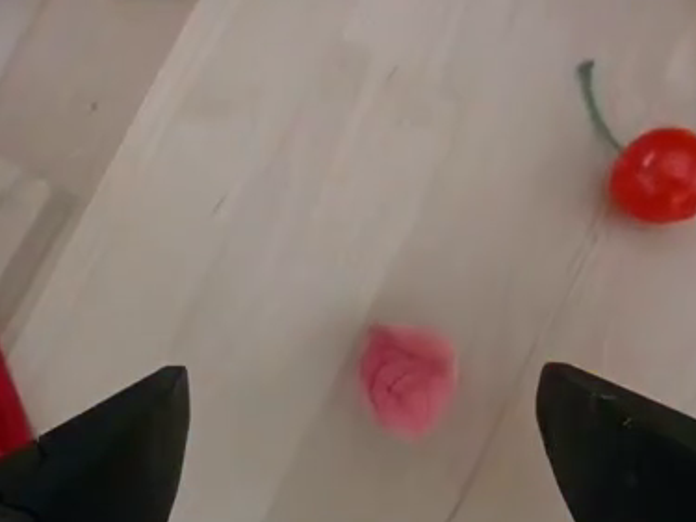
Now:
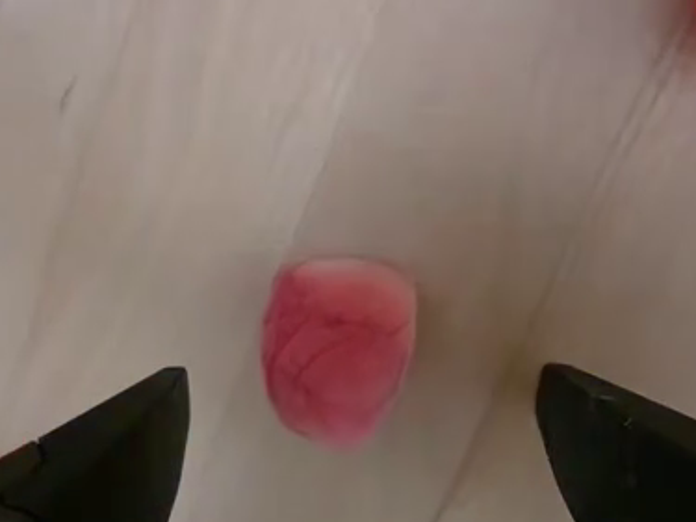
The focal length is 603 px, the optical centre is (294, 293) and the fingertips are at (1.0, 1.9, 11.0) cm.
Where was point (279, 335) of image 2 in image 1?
[376, 361]
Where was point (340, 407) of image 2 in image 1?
[416, 409]
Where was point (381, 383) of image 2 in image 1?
[435, 397]
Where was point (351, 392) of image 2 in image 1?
[424, 399]
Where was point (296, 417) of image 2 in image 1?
[388, 413]
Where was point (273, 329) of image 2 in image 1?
[371, 358]
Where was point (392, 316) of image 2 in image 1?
[445, 355]
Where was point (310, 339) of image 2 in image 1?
[397, 364]
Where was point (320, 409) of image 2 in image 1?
[404, 408]
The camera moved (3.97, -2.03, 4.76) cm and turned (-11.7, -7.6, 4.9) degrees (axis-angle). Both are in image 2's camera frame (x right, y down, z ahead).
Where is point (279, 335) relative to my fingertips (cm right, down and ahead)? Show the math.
Same point in image 1: (376, 361)
Lens distortion: small
Corrected for the turn = (376, 361) rotated by (11.7, 7.6, -4.9) degrees = (460, 227)
Shift in x = 460 - 279 = 181 px
Pixels from centre = 460 - 294 = 166 px
Depth = (focal length * move right - pixels from centre * move ahead) / shift = (603 * 3.97 - 166 * 4.76) / 181 = (2393.91 - 790.16) / 181 = 1603.75 / 181 = 8.9 cm
Right of the camera = (x - centre x) * depth / focal length = (279 - 294) * 8.9 / 603 = -0.2 cm
Down from the camera = (y - centre y) * depth / focal length = (335 - 293) * 8.9 / 603 = 0.6 cm
Offset = (right, down, depth) - fingertips = (-0.2, 0.6, 8.9) - (1.0, 1.9, 11.0) = (-1.2, -1.3, -2.1) cm
If I closed now, would that point be between the fingertips? no
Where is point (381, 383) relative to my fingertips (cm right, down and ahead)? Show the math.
Same point in image 1: (435, 397)
Lens distortion: small
Corrected for the turn = (435, 397) rotated by (11.7, 7.6, -4.9) degrees = (524, 258)
Shift in x = 524 - 381 = 143 px
Pixels from centre = 524 - 294 = 230 px
Depth = (focal length * move right - pixels from centre * move ahead) / shift = (603 * 3.97 - 230 * 4.76) / 143 = (2393.91 - 1094.8) / 143 = 1299.11 / 143 = 9.1 cm
Right of the camera = (x - centre x) * depth / focal length = (381 - 294) * 9.1 / 603 = 1.3 cm
Down from the camera = (y - centre y) * depth / focal length = (383 - 293) * 9.1 / 603 = 1.4 cm
Offset = (right, down, depth) - fingertips = (1.3, 1.4, 9.1) - (1.0, 1.9, 11.0) = (0.3, -0.5, -1.9) cm
If I closed now, would that point be between the fingertips? maybe
